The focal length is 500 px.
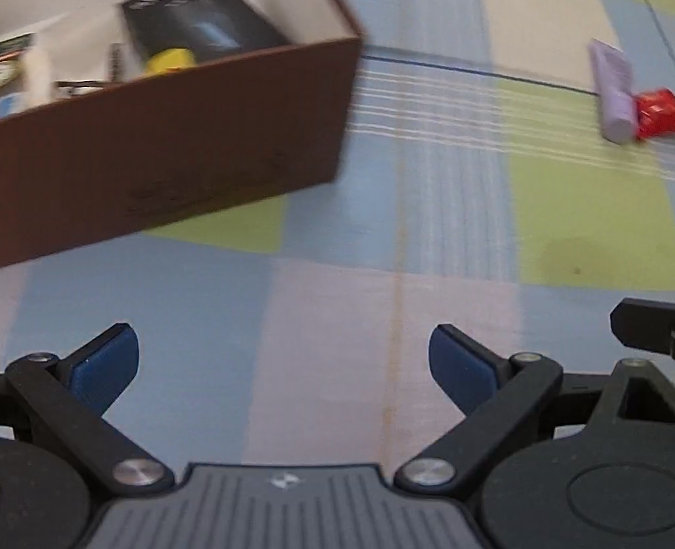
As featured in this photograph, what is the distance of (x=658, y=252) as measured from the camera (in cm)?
30.3

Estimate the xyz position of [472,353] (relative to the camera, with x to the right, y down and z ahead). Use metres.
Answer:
(0.032, 0.019, 0.115)

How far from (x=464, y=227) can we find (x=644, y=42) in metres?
0.327

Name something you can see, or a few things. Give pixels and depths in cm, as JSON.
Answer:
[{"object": "brown box", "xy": [96, 178], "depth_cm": 21.6}, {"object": "black carton", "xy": [198, 15], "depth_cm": 28.9}, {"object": "red packet", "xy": [661, 113], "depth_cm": 32.9}, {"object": "lilac tube", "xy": [612, 91], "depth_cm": 33.0}]

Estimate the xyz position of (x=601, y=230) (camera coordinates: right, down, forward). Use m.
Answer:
(0.182, -0.025, 0.305)

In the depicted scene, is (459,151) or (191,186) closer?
(191,186)

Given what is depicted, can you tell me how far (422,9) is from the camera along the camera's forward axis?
373mm

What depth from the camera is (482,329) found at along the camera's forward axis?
10.68 inches

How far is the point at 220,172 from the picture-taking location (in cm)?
24.9

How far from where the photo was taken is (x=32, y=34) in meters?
0.329

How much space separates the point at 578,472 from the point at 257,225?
0.243m

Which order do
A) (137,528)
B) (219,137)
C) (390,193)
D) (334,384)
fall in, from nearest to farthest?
(137,528) → (219,137) → (334,384) → (390,193)

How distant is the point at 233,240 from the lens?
0.914 feet

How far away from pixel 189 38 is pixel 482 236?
0.223 m

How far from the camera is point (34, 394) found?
2.97 inches

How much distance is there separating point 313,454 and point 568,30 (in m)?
0.411

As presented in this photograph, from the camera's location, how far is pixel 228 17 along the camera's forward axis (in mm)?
290

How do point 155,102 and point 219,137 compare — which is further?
point 219,137
